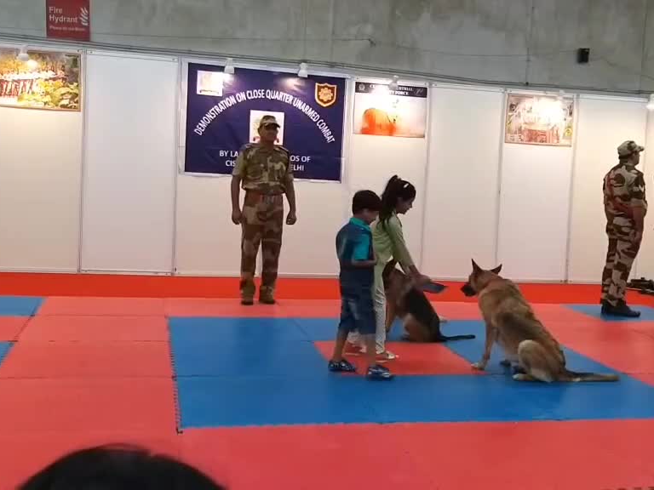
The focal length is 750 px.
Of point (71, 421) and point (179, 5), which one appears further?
point (179, 5)

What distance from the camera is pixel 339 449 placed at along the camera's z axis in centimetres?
439

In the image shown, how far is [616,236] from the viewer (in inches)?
385

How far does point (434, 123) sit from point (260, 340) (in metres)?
6.33

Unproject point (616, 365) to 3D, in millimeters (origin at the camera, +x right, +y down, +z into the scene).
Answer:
(2693, 1120, 6886)

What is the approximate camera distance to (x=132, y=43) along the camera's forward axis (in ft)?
37.8

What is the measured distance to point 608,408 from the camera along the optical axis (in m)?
5.42

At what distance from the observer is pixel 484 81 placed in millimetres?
12633

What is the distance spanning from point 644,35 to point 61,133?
990 centimetres

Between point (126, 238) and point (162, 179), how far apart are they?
1.07 m

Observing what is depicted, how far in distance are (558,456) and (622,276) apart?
5.84 metres

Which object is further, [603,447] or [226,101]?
[226,101]

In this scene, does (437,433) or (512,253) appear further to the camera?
(512,253)

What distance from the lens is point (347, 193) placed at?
12.2 metres

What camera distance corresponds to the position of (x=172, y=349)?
22.4 feet

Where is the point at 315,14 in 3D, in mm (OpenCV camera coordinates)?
(-180, -3669, 12040)

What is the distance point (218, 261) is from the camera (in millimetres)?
11951

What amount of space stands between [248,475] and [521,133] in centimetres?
1002

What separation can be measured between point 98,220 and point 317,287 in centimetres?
347

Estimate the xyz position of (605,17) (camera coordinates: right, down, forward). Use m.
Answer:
(4.88, -3.99, 12.98)

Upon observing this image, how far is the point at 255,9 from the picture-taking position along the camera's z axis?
1184cm
